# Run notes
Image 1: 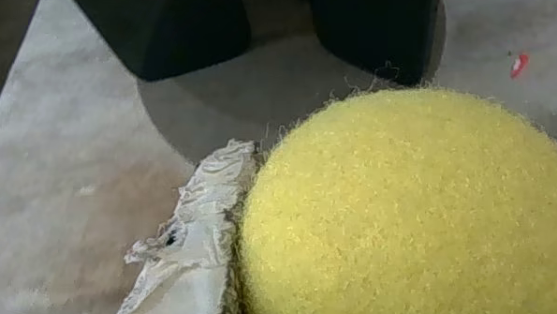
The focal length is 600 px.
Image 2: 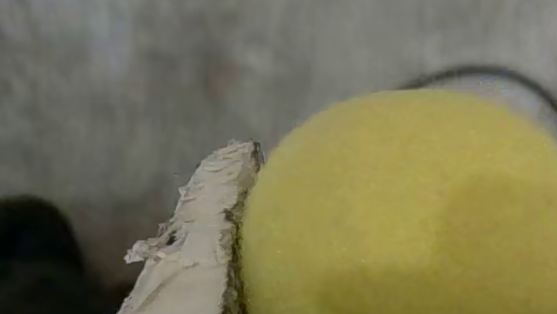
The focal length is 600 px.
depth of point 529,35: 46.1 cm
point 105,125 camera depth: 54.5 cm
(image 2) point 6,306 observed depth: 32.5 cm
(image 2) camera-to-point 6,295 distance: 33.3 cm
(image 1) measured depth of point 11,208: 106.5 cm
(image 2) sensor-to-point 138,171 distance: 55.1 cm
